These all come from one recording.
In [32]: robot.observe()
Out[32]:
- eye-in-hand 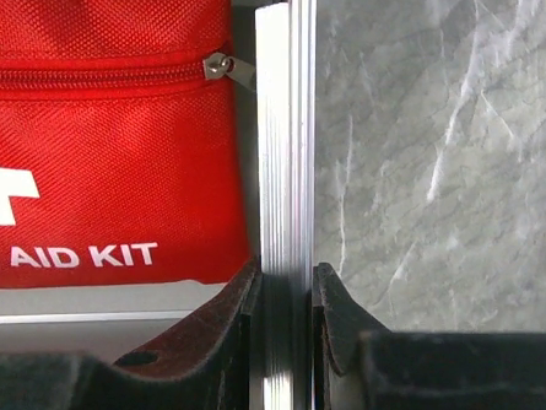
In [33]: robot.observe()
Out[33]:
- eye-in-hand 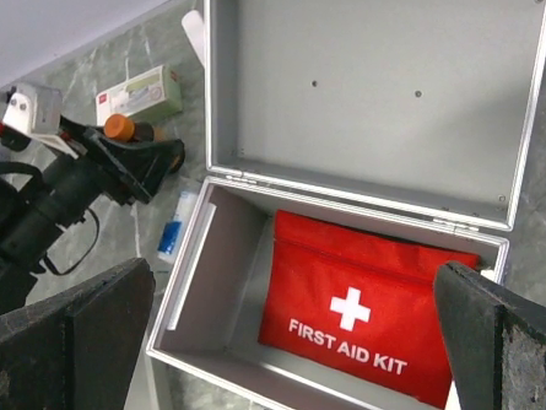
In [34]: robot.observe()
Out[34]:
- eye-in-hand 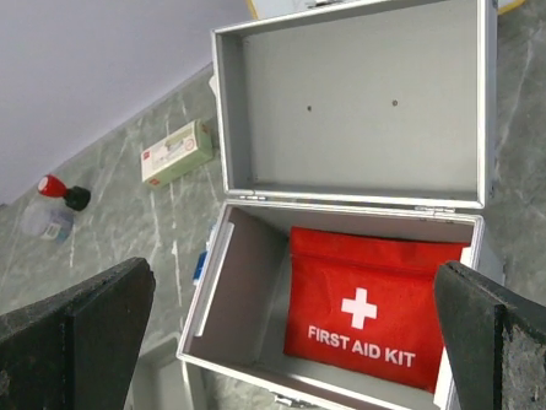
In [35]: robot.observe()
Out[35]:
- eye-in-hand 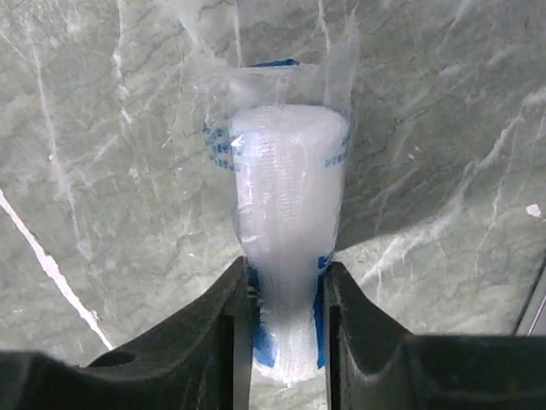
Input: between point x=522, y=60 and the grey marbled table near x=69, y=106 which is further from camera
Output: The grey marbled table near x=69, y=106
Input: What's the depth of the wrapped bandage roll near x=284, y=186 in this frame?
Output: About 12.5 centimeters
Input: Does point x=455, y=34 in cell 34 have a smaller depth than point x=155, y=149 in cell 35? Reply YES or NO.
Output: NO
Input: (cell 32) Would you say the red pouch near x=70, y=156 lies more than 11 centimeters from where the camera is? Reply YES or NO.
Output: YES
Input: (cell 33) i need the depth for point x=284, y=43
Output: About 39.8 centimeters
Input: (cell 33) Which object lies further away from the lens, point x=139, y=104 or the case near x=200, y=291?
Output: Point x=139, y=104
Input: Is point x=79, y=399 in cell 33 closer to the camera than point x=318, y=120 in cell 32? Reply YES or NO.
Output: YES
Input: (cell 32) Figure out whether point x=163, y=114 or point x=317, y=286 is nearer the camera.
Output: Point x=317, y=286
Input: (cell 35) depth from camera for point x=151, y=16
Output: About 13.5 centimeters
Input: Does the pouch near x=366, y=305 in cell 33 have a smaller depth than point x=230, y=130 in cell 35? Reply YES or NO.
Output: NO
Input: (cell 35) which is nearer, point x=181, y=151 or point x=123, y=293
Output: Point x=181, y=151
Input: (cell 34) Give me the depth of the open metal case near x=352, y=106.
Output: About 42.5 centimeters
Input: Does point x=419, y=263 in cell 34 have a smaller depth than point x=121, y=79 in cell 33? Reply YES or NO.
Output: YES
